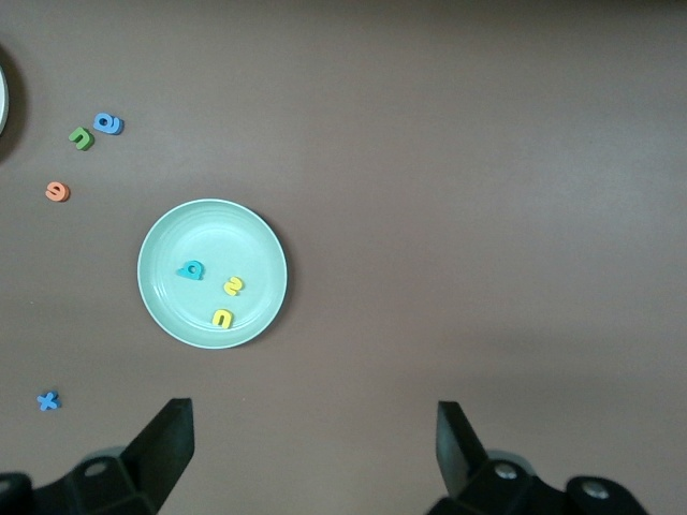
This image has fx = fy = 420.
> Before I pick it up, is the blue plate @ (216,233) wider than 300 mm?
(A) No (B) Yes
A
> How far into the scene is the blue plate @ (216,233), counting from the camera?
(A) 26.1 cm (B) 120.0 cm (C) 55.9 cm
C
